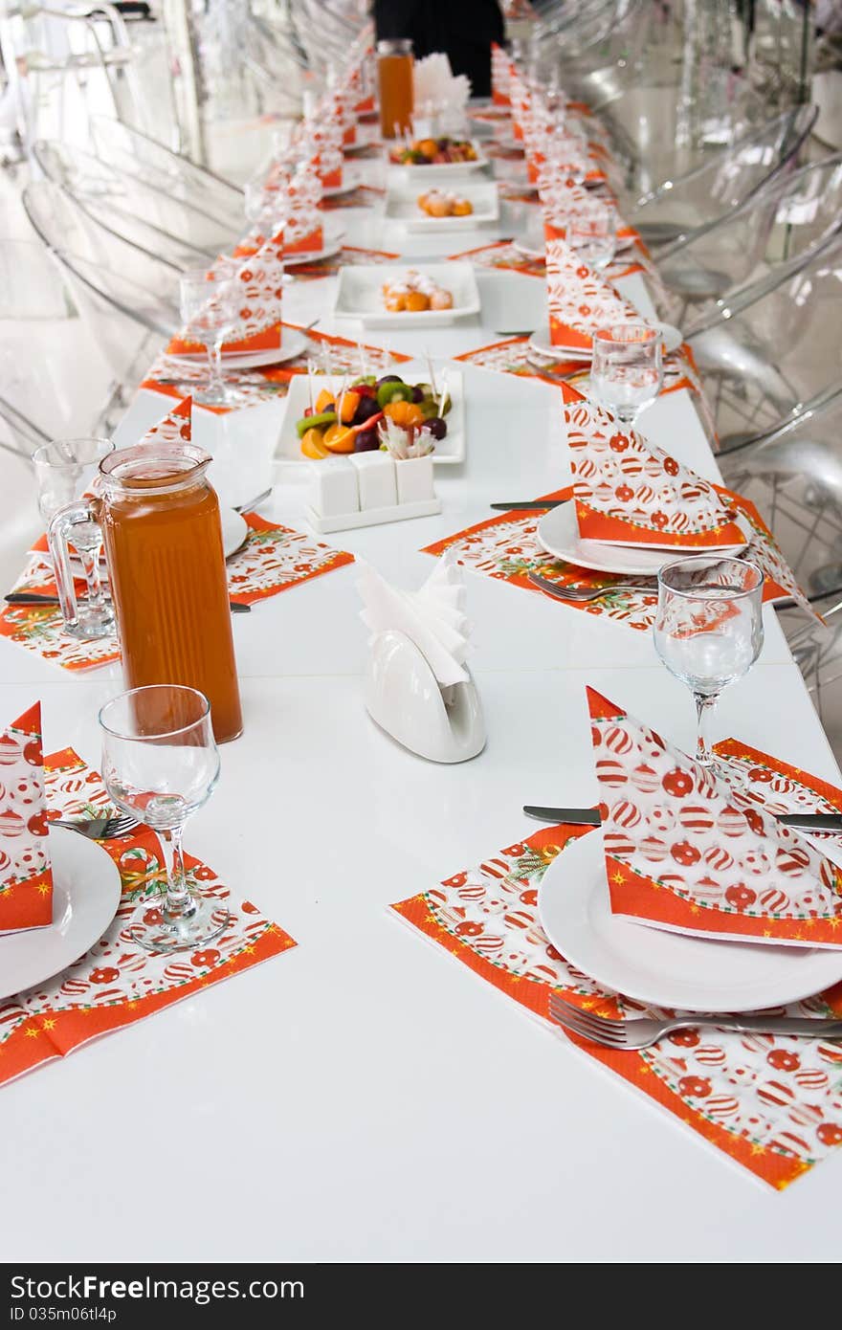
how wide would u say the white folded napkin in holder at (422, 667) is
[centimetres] 8.1 cm
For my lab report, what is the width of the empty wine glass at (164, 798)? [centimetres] 6.7 cm
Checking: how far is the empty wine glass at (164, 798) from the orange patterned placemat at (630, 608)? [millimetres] 594 mm
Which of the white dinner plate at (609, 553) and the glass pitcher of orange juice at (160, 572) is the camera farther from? the white dinner plate
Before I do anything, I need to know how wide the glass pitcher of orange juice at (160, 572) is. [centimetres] 13.2 cm
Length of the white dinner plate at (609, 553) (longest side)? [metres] 0.193 m
